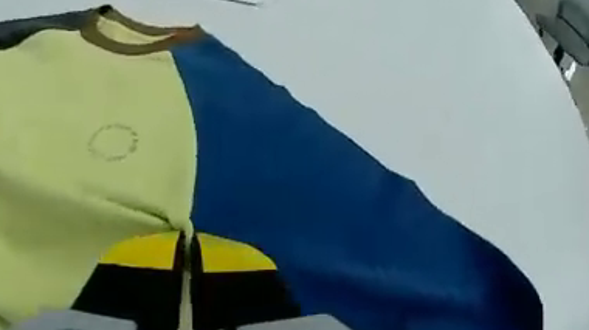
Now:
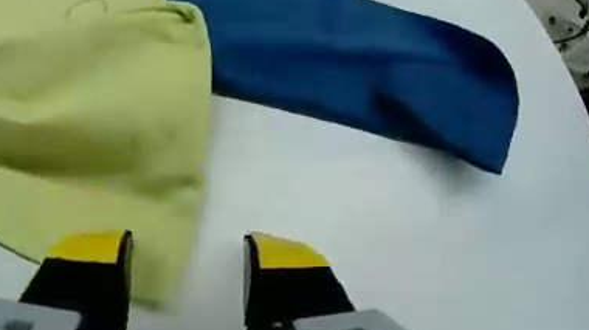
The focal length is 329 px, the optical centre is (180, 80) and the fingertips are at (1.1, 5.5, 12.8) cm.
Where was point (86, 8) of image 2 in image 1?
[114, 137]
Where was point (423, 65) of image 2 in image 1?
[452, 323]
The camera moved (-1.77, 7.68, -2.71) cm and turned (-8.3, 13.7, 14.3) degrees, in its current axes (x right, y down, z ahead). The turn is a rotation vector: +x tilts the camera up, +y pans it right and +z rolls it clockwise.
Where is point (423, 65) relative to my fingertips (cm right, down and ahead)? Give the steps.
In image 1: (452, 323)
Lens distortion: too large to triangulate
Depth by eye: about 16.0 cm
Right of the camera: about 14.8 cm
Down from the camera: about -0.9 cm
Offset = (right, down, depth) - fingertips = (14.8, -0.9, 16.0) - (1.1, 5.5, 12.8) = (13.7, -6.4, 3.2) cm
Is that point where the fingertips would close? no
